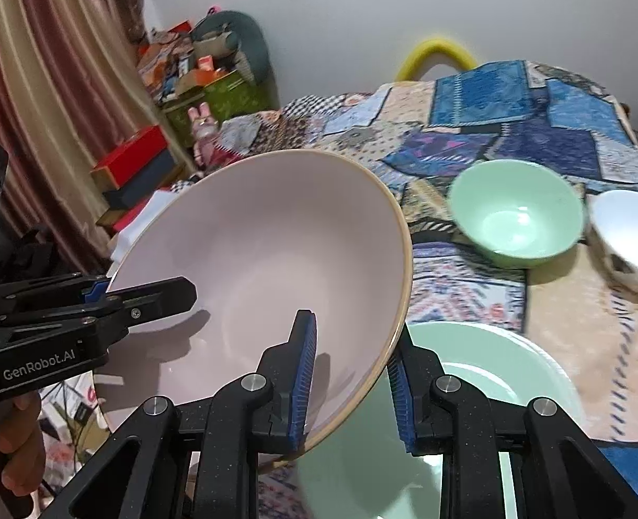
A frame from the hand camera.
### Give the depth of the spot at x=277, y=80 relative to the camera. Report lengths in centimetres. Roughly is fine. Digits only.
166

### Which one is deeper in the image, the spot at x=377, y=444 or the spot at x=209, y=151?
spot at x=209, y=151

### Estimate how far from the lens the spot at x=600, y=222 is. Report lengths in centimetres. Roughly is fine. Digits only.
24

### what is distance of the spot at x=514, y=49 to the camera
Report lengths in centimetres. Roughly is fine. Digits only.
105

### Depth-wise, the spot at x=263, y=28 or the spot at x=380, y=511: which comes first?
spot at x=380, y=511

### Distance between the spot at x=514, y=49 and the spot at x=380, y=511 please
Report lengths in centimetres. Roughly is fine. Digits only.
166

